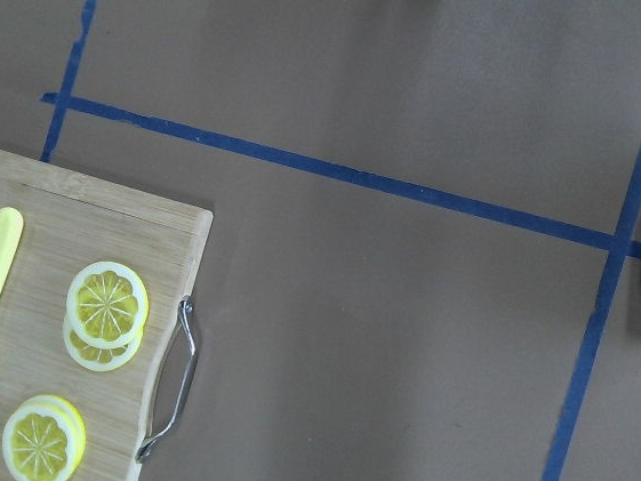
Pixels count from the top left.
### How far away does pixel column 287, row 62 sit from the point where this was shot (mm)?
Roughly 369 mm from the viewpoint.

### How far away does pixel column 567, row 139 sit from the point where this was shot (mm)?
Roughly 334 mm from the viewpoint.

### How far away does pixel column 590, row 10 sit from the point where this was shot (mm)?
Roughly 334 mm from the viewpoint.

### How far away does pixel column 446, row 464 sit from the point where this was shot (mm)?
Roughly 339 mm from the viewpoint.

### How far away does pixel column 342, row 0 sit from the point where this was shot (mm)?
Roughly 364 mm from the viewpoint.

